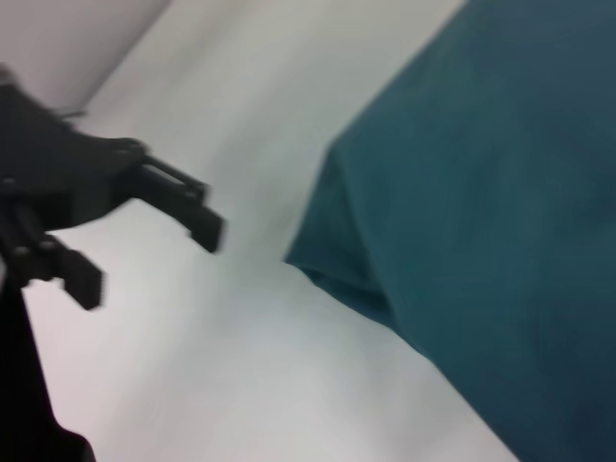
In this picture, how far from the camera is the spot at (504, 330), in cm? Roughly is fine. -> Maybe 26 cm.
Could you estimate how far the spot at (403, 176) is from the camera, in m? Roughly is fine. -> I'd estimate 0.34 m.
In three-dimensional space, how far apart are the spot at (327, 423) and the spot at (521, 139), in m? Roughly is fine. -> Close to 0.18 m.
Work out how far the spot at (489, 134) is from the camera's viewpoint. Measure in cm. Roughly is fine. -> It's about 32 cm away.
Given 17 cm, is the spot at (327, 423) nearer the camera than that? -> no
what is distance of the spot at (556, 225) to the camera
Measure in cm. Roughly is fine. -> It's about 27 cm away.
